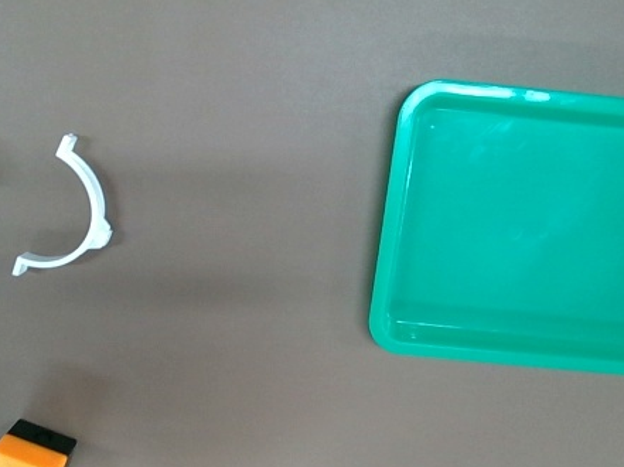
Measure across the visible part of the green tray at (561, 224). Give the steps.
Actual span ≈ 26.3 cm
Edge pixels: (544, 366), (573, 94)
Span in pixels = √((573 − 544)² + (366 − 94)²) = 274 px
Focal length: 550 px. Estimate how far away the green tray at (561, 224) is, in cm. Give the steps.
Distance = focal length × actual span ÷ span in pixels = 550 × 26.3 ÷ 274 = 52.8 cm
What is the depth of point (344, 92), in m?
0.503
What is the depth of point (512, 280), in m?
0.558
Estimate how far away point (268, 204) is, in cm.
53.9
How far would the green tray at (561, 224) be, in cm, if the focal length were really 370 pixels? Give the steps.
Distance = focal length × actual span ÷ span in pixels = 370 × 26.3 ÷ 274 = 35.5 cm
